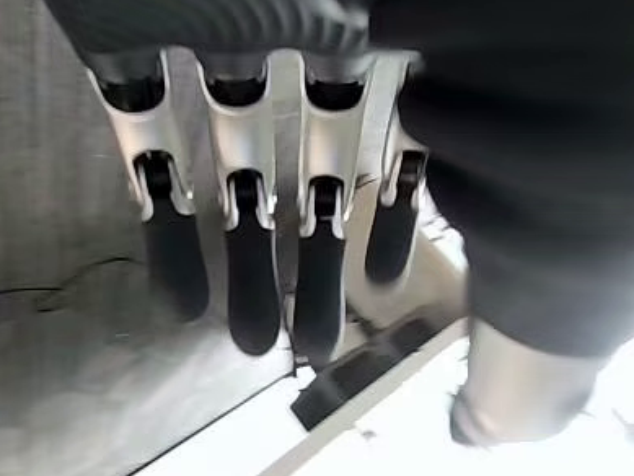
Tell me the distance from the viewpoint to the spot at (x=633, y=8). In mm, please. 47 mm.
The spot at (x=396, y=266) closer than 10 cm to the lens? No.
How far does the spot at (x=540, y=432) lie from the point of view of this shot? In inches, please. 5.8 in.
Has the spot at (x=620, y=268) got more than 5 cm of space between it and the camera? Yes.
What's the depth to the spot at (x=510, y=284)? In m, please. 0.078 m.
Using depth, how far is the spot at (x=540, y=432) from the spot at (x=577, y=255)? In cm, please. 10.5 cm.
